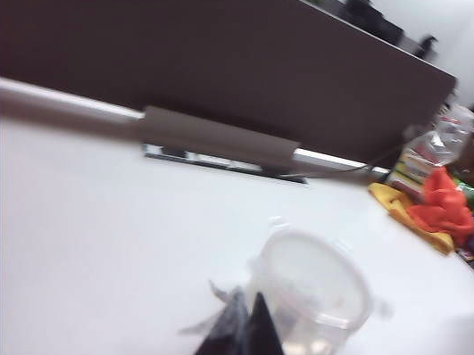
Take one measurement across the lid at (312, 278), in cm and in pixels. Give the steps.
Actual span ≈ 15.2 cm
Edges: (262, 249), (370, 311)
Apparent span = sqrt((370 - 262)^2 + (311 - 249)^2) = 125 px
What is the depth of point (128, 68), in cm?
71.7
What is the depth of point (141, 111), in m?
0.770
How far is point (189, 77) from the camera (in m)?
0.772
